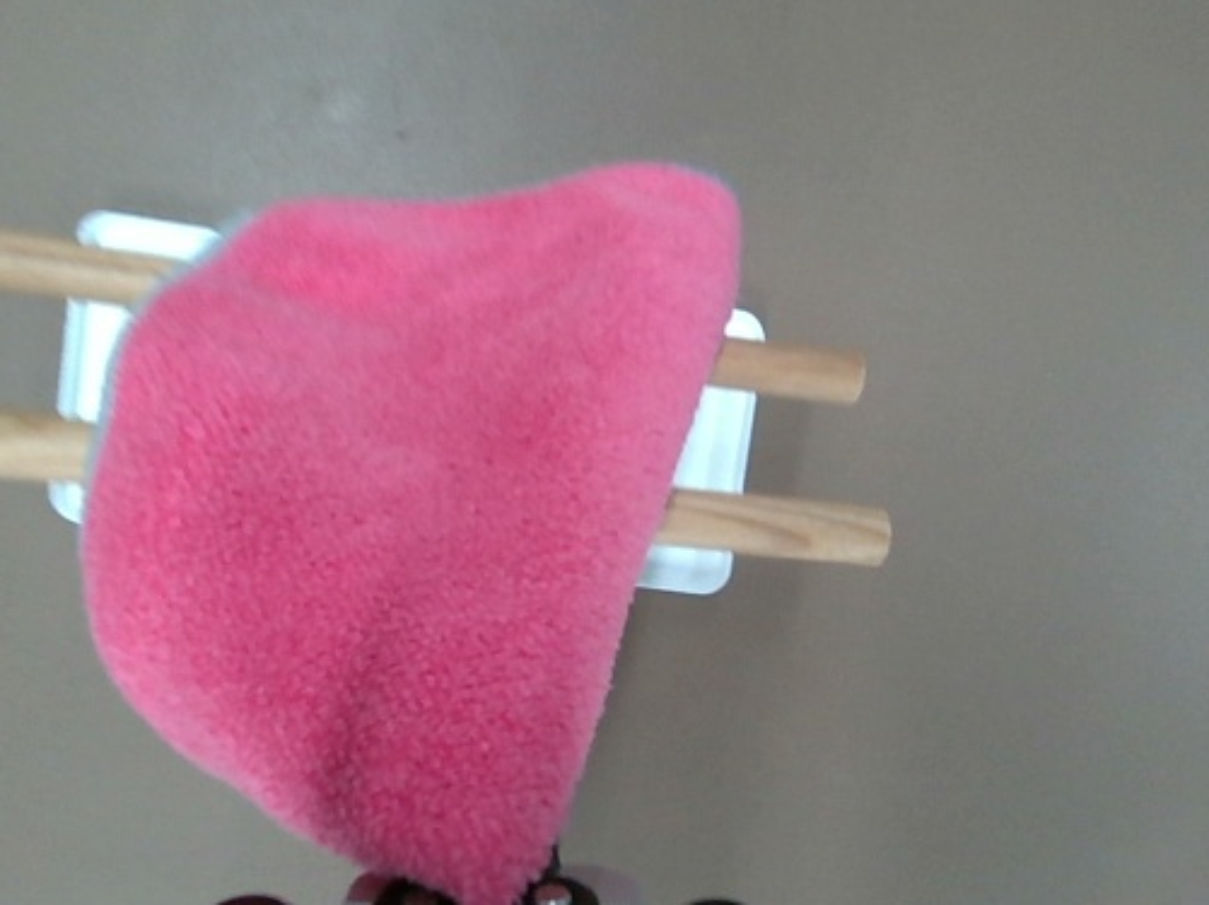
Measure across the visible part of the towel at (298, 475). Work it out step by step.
True span ~ 9.3 cm
Opposite edges: (110, 415), (634, 583)
Span in pixels = sqrt((634 - 110)**2 + (583 - 415)**2) = 550 px
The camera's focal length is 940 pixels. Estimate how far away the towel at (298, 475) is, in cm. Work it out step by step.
Depth = focal length * true span / span in pixels = 940 * 9.3 / 550 = 15.9 cm
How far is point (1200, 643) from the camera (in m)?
0.383
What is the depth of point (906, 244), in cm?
35.6
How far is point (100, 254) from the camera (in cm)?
22.5
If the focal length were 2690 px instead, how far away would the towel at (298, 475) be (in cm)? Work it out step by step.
Depth = focal length * true span / span in pixels = 2690 * 9.3 / 550 = 45.5 cm
